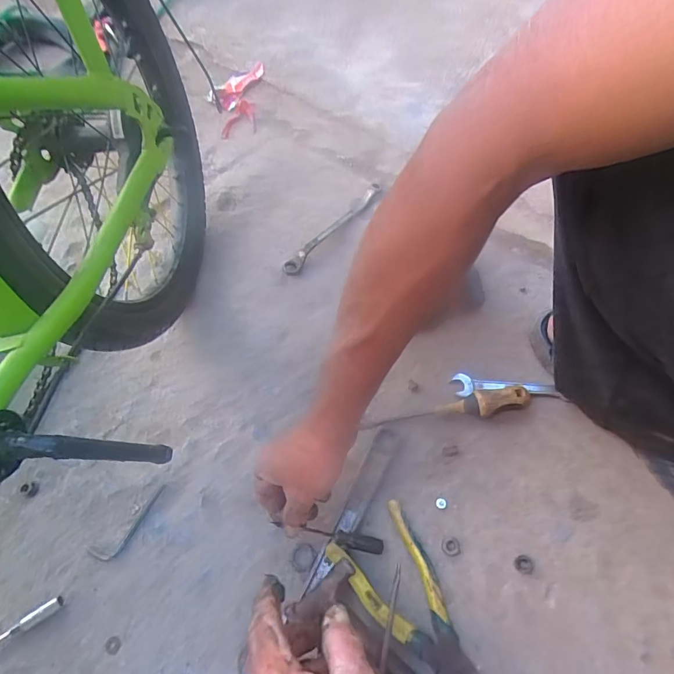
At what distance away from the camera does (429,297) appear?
316mm

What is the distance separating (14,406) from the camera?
0.521 meters

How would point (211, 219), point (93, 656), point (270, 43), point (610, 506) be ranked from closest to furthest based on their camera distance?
1. point (93, 656)
2. point (610, 506)
3. point (211, 219)
4. point (270, 43)

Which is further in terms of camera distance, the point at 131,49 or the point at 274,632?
the point at 131,49

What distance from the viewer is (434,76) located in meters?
0.805

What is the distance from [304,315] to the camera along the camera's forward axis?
61.7cm

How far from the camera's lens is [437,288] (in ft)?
1.020

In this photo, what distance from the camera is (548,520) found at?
0.483 metres

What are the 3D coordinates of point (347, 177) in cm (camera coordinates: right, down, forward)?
(1.9, -27.9, 75.3)

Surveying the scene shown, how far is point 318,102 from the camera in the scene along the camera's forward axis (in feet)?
2.675

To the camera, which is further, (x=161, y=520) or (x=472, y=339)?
(x=472, y=339)

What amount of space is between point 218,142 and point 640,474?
0.823m

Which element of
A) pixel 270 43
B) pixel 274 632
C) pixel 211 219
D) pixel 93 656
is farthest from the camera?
pixel 270 43

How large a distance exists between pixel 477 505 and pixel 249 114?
0.766 metres

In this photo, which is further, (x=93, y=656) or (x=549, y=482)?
(x=549, y=482)

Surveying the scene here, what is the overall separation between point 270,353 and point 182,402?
0.129 meters

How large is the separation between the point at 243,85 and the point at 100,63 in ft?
1.809

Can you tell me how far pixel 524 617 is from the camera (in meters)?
0.438

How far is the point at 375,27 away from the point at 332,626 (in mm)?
943

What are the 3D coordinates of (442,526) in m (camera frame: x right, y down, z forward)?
(0.118, 0.211, 0.480)

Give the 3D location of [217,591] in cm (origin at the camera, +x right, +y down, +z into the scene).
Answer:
(-12.7, 26.9, 45.3)

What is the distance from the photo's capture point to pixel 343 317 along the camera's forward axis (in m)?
0.336

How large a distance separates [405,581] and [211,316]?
416mm
